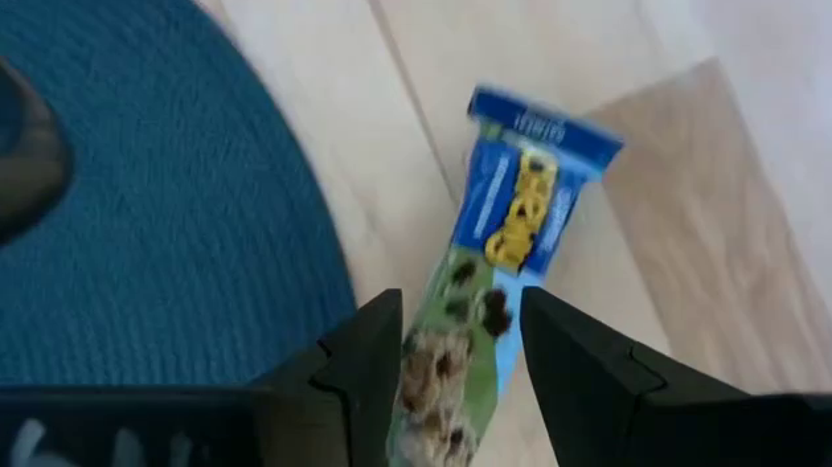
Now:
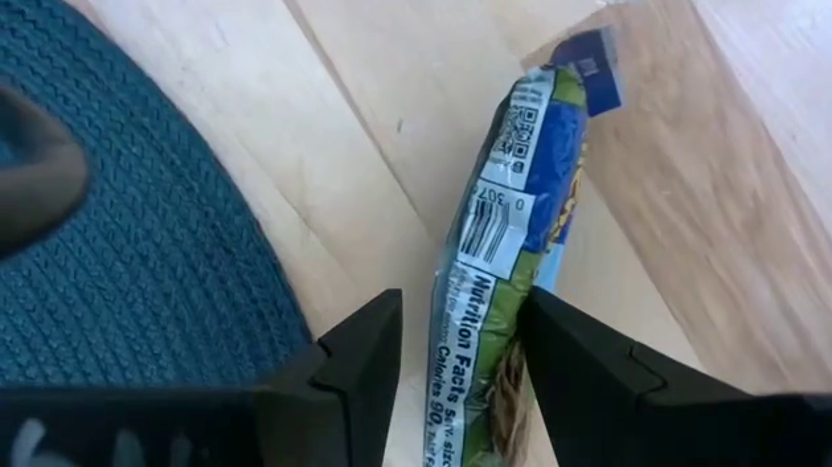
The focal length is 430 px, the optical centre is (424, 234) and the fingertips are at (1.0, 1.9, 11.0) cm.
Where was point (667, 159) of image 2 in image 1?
[689, 220]
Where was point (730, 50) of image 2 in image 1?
[756, 131]
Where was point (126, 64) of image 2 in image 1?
[249, 73]
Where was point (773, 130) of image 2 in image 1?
[787, 210]
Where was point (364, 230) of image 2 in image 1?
[418, 236]
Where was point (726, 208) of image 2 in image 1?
[736, 273]
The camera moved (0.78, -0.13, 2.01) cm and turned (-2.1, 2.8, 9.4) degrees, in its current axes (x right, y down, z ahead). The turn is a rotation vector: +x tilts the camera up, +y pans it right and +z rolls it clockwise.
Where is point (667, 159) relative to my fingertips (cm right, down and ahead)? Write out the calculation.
Match in image 1: (689, 220)
Lens distortion: small
Corrected for the turn = (689, 220) rotated by (2.1, -2.8, -9.4) degrees = (655, 164)
Shift in x = 655 - 667 = -12 px
Pixels from centre = 655 - 424 = 231 px
Depth = (focal length · move right - pixels from centre · move ahead) / shift = (430 · 0.78 - 231 · 2.01) / (-12) = (335.4 - 464.31) / (-12) = -128.91 / (-12) = 10.7 cm
Right of the camera = (x - centre x) · depth / focal length = (667 - 424) · 10.7 / 430 = 6.0 cm
Down from the camera = (y - centre y) · depth / focal length = (159 - 234) · 10.7 / 430 = -1.9 cm
From the fingertips = (right, down, depth) - fingertips = (6.0, -1.9, 10.7) - (1.0, 1.9, 11.0) = (5.0, -3.8, -0.3) cm
Between the fingers? no
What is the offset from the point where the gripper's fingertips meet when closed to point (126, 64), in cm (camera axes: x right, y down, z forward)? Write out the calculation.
Match in image 1: (249, 73)
Lens distortion: small
Corrected for the turn = (249, 73) rotated by (2.1, -2.8, -9.4) degrees = (195, 85)
Shift in x = 195 - 126 = 69 px
Pixels from centre = 195 - 424 = -229 px
Depth = (focal length · move right - pixels from centre · move ahead) / shift = (430 · 0.78 - (-229) · 2.01) / 69 = (335.4 - (-460.29)) / 69 = 795.69 / 69 = 11.5 cm
Right of the camera = (x - centre x) · depth / focal length = (126 - 424) · 11.5 / 430 = -8.0 cm
Down from the camera = (y - centre y) · depth / focal length = (64 - 234) · 11.5 / 430 = -4.5 cm
From the fingertips = (right, down, depth) - fingertips = (-8.0, -4.5, 11.5) - (1.0, 1.9, 11.0) = (-9.0, -6.4, 0.5) cm
Between the fingers? no
